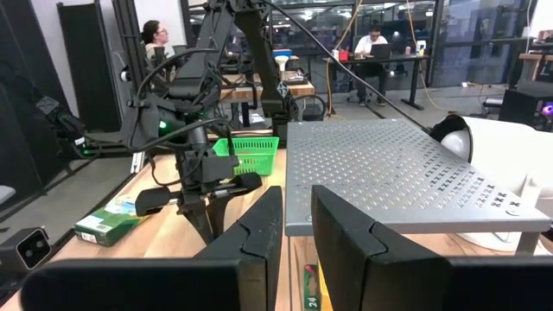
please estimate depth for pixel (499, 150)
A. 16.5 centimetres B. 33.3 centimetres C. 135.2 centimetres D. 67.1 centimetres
B.
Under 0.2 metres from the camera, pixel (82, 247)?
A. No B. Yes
A.
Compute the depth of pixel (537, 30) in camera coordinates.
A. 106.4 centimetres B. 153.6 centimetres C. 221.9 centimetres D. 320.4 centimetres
D.
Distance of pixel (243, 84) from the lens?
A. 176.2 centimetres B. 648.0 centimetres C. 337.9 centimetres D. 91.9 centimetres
A.
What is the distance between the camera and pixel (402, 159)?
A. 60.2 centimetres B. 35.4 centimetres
B.
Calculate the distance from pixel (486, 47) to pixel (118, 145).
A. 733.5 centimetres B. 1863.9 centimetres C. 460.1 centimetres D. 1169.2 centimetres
C.
